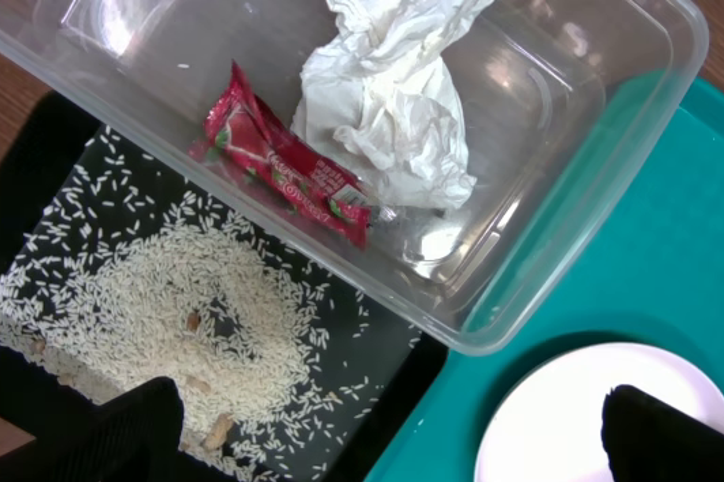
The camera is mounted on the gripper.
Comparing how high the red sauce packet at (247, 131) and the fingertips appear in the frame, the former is higher.
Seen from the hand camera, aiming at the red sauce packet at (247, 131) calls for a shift up.
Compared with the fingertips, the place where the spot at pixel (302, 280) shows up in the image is higher.
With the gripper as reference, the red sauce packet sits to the left.
